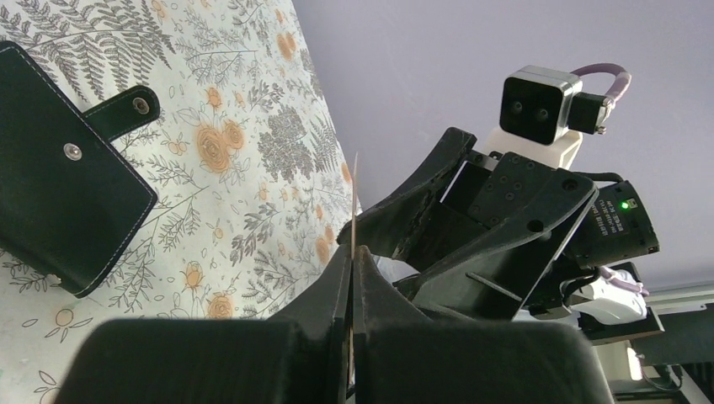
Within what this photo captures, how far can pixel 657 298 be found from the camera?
0.736m

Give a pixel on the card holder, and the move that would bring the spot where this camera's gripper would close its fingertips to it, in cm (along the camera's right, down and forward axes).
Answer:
(60, 168), offset (-14.5, -3.7, 2.8)

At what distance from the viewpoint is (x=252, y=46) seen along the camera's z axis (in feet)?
1.454

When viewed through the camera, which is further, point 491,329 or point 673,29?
point 673,29

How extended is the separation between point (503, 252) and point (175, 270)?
217 mm

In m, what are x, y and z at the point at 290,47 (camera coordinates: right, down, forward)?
(-0.107, -0.248, 0.565)

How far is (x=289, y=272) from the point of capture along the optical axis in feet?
1.312

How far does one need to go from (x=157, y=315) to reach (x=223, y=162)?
0.499ft

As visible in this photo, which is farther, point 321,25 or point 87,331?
point 321,25

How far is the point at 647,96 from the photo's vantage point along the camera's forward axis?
60.4cm

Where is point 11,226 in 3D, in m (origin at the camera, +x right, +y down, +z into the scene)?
(-0.150, 0.009, 0.155)

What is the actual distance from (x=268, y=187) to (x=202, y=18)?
0.180 meters

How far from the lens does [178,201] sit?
0.272 metres

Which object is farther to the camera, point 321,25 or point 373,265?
point 321,25

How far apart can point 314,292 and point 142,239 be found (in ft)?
0.626

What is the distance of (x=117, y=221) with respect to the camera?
19.9 cm

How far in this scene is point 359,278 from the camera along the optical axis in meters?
0.104

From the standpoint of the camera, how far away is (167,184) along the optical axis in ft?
0.870
